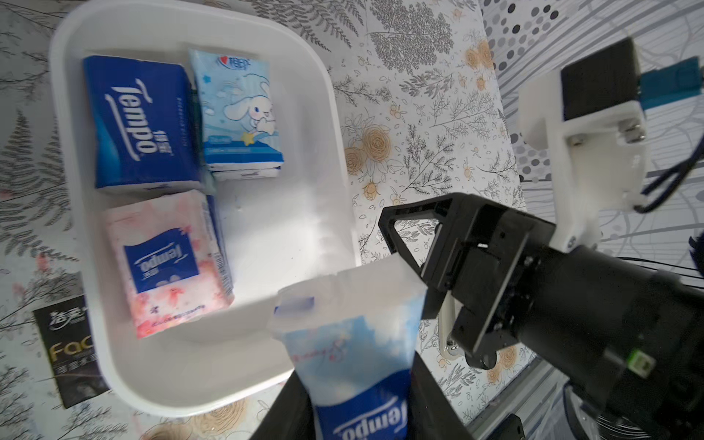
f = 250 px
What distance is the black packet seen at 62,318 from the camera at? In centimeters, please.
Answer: The camera is 15.1cm from the black packet seen at 62,318.
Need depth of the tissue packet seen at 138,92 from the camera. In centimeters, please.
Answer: It's roughly 14.3cm from the lens.
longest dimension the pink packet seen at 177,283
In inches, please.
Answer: Best guess, 2.7in.
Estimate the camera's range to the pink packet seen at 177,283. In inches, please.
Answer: Depth: 5.7in.
